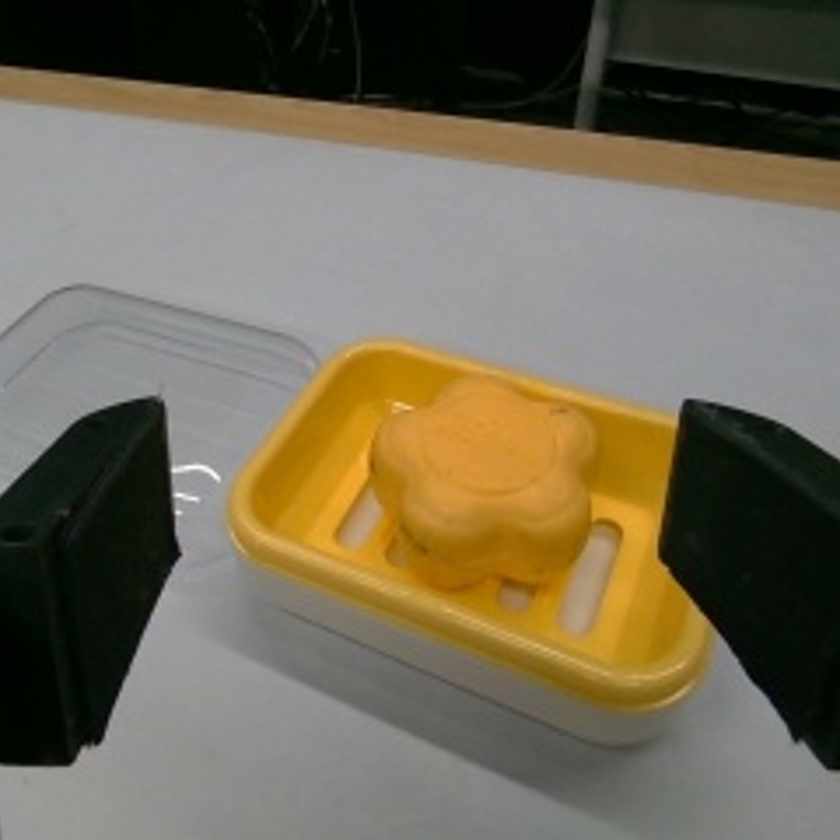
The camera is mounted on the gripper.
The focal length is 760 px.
**In the image, is the yellow flower-shaped soap bar down or up with respect to the yellow tray at 617,670?**
up

**To bring the yellow flower-shaped soap bar to the yellow tray at 617,670, is the motion to the right or to the left in the image?**
right

**From what you can see, is the yellow flower-shaped soap bar too wide to fit between fingers opened to 8 centimeters?**
no

